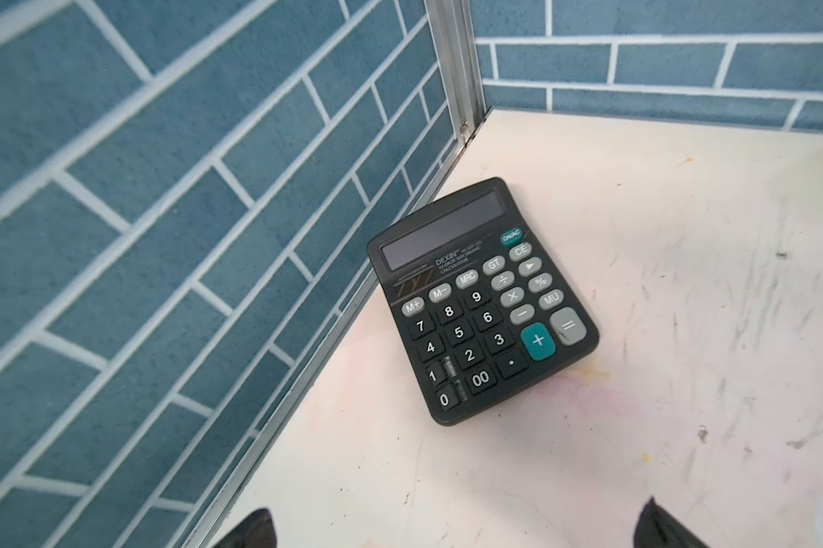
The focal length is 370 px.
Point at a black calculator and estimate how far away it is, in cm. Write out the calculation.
Pixel: (493, 322)
Endpoints: (430, 204), (523, 389)
Size in pixels = sqrt((523 - 430)^2 + (389 - 204)^2) = 207 px
Physical size: about 15.0 cm
Distance from the camera = focal length * physical size / size in pixels = 370 * 15.0 / 207 = 26.8 cm
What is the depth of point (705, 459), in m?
0.196
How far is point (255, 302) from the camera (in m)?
0.296
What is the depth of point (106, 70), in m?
0.188
